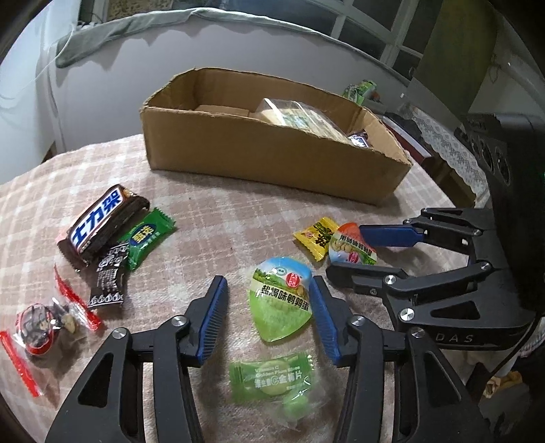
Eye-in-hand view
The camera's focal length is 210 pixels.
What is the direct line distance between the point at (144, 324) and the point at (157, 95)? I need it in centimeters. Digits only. 18.6
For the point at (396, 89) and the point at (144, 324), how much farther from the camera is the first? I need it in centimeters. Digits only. 68.6
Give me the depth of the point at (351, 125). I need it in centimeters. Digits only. 28.8
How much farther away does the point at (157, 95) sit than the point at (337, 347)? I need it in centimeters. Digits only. 7.8
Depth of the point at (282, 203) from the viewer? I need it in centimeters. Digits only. 18.1
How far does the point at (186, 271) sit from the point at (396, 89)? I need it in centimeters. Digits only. 124.4
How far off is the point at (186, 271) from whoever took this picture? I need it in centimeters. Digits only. 12.6
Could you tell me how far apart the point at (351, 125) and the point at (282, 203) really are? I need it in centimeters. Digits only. 21.4
